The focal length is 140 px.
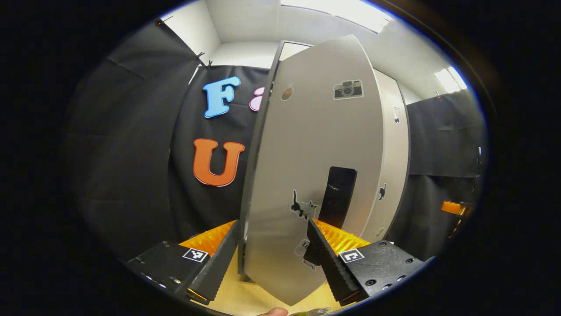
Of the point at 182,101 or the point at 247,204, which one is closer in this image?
the point at 247,204

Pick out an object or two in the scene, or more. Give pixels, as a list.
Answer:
- black handle (337, 197)

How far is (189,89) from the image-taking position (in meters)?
0.704

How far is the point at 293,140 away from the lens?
0.803ft

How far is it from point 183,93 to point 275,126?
808 mm

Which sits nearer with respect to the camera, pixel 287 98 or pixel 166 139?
pixel 287 98

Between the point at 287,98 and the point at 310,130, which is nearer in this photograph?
the point at 310,130

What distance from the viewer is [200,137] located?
0.765 m

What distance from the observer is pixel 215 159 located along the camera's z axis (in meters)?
0.790

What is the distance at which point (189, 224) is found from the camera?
738mm

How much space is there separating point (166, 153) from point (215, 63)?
0.859 meters

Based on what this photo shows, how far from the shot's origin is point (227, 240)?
0.309 feet

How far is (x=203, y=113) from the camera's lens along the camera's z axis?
766 millimetres

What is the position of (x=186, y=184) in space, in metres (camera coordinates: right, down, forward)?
(-0.586, 0.174, 0.729)

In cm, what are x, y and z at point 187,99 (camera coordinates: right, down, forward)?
(-61.7, -46.5, 71.2)

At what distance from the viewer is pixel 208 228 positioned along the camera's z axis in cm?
77.3

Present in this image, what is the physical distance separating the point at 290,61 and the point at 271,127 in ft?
0.736

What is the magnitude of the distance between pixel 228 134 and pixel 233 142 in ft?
0.232
